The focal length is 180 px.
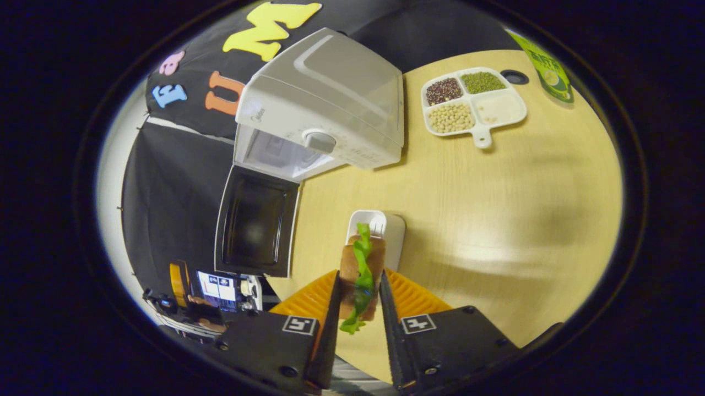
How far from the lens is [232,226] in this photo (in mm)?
409

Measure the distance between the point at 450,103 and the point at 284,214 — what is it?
20.19 inches

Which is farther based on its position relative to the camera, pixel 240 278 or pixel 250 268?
pixel 240 278

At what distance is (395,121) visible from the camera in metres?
0.237

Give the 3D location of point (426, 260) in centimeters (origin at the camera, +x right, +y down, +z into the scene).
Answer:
(8.7, 8.1, 19.1)

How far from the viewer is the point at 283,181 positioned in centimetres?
51.0

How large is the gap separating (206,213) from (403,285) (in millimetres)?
1261

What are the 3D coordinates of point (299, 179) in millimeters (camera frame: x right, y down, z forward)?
(-160, -76, 504)

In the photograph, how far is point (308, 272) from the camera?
39.6 centimetres

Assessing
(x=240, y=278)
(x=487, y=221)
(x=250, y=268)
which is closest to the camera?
(x=487, y=221)

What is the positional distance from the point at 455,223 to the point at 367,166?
161mm

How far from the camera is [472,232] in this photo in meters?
0.157

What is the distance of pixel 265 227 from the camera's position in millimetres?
471

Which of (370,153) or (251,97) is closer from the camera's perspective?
(251,97)

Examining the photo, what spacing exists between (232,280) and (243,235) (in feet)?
4.177

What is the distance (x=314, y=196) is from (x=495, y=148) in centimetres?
41.1

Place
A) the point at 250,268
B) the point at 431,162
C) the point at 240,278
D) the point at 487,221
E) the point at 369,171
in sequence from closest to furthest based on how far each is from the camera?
1. the point at 487,221
2. the point at 431,162
3. the point at 369,171
4. the point at 250,268
5. the point at 240,278

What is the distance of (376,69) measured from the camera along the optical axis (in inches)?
9.15

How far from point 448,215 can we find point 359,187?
179 mm

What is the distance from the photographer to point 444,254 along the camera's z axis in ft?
0.576

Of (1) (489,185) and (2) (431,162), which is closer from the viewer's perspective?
(1) (489,185)

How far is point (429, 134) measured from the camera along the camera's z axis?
0.746 ft

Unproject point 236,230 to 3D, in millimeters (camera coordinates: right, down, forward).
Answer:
(-333, 92, 415)
